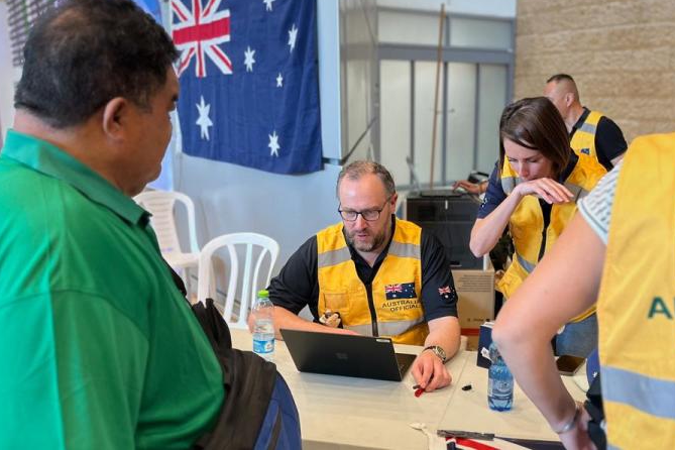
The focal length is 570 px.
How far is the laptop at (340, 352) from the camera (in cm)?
166.7
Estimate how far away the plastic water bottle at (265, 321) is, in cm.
188.9
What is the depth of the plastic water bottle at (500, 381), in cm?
154.5
